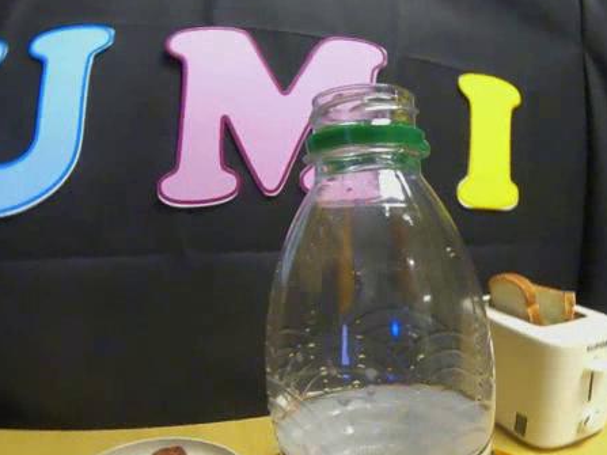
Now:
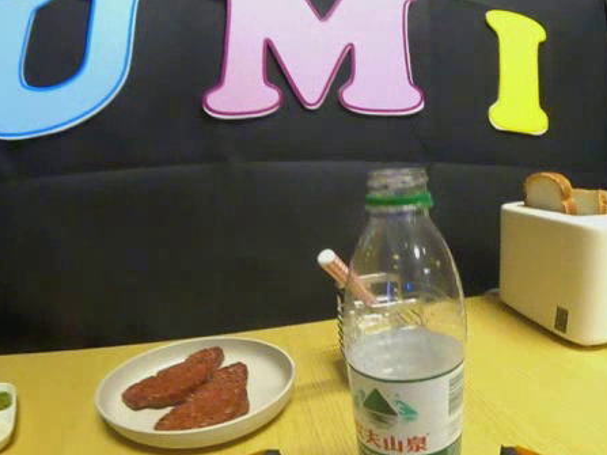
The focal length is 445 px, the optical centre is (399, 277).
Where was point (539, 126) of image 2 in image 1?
[509, 201]
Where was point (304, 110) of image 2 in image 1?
[263, 197]
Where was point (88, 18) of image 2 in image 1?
[40, 85]
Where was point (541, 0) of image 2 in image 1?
[517, 58]
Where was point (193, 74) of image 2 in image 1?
[149, 152]
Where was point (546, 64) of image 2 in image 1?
[519, 131]
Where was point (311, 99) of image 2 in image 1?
[271, 185]
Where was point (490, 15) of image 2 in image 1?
[463, 80]
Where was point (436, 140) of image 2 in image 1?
hidden
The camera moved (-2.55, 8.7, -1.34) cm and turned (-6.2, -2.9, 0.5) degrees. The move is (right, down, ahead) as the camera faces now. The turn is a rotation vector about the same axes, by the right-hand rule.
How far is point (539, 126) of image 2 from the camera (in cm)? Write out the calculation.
Same point in image 1: (509, 201)
Lens distortion: too large to triangulate
Depth ≈ 83.3 cm
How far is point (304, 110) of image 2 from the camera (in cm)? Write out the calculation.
Same point in image 1: (263, 197)
Lens distortion: too large to triangulate
Depth ≈ 59.9 cm
